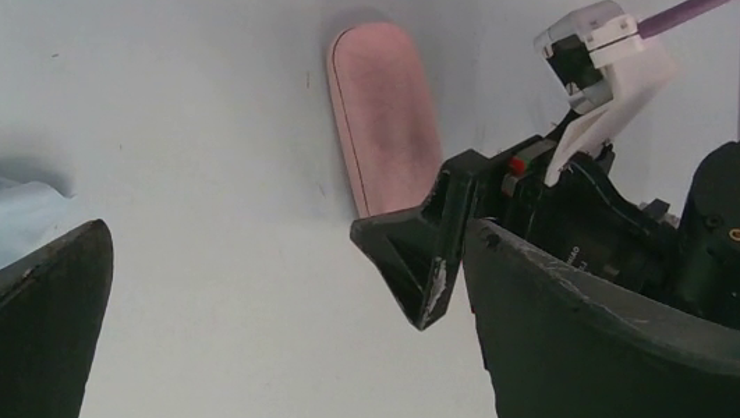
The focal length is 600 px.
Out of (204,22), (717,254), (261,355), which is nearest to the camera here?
(717,254)

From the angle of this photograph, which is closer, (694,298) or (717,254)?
(717,254)

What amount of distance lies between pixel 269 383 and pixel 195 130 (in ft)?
0.524

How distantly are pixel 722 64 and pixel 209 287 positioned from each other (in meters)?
0.692

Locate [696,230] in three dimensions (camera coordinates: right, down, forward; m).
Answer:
(0.108, 0.007, 0.216)

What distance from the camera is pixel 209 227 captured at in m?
0.336

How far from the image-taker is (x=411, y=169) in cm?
42.2

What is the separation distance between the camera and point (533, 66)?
52.1cm

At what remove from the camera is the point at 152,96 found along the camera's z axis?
0.310m

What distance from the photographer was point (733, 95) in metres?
0.774

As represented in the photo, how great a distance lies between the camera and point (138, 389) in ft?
1.029

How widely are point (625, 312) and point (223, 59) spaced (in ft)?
0.948

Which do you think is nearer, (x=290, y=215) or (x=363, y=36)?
(x=290, y=215)

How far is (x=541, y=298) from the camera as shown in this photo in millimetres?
111

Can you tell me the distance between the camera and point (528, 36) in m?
0.517

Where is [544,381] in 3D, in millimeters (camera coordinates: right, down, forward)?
(29, 29, 110)

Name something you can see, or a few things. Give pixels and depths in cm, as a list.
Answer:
- case (386, 119): 41.0 cm

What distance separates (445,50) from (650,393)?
0.400m
